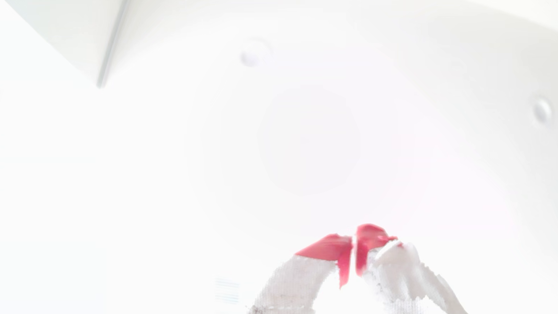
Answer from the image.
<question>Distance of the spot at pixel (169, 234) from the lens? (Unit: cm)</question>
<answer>25.1 cm</answer>
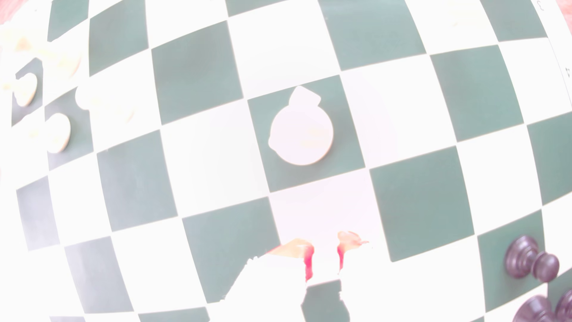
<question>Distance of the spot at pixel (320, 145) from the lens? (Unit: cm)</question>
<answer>12.8 cm</answer>
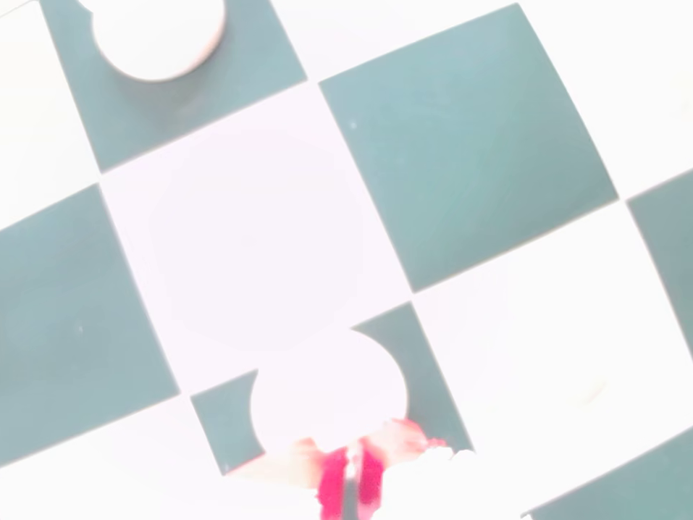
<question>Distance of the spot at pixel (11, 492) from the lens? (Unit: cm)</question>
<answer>13.3 cm</answer>
